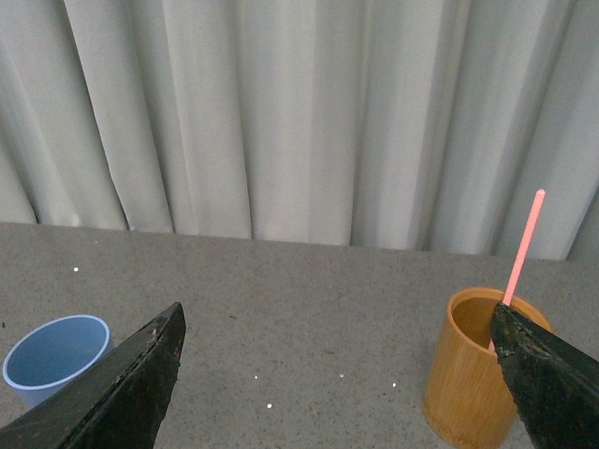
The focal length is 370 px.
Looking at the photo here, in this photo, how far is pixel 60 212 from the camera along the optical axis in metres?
0.69

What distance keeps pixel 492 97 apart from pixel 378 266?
28.8 centimetres

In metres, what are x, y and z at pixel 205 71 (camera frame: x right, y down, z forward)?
(-0.127, -0.212, 0.499)

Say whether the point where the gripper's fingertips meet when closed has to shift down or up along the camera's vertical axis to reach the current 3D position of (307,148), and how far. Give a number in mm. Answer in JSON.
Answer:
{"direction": "up", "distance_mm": 142}

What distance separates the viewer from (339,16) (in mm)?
462

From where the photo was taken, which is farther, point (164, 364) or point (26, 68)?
point (26, 68)

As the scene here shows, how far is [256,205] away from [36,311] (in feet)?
1.15

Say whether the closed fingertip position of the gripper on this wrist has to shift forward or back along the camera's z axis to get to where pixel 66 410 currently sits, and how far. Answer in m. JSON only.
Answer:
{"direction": "back", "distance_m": 0.037}

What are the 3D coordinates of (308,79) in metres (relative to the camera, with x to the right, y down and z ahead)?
(0.011, -0.201, 0.497)

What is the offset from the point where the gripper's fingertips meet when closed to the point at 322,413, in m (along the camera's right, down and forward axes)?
(0.015, 0.163, 0.272)

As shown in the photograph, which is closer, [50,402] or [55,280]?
[50,402]

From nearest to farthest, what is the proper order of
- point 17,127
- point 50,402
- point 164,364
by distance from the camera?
point 50,402, point 164,364, point 17,127

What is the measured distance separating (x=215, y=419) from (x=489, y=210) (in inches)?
19.18

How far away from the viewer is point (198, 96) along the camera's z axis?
0.52 meters

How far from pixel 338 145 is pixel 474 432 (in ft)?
1.28

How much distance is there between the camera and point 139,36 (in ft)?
1.71

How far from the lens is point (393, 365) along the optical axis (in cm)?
42.3

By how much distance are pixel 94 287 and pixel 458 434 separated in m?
0.50

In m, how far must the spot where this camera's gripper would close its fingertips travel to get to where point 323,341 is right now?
0.37

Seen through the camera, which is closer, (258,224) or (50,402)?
(50,402)

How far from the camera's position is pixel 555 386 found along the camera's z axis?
0.08 metres

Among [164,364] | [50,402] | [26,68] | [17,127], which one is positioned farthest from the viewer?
[17,127]

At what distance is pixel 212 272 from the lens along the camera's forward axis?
569 millimetres

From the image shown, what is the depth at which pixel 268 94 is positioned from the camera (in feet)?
1.77

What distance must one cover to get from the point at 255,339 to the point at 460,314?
23.8 centimetres

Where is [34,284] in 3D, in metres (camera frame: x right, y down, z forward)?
(-0.395, 0.083, 0.548)

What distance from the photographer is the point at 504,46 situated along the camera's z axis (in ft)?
1.56
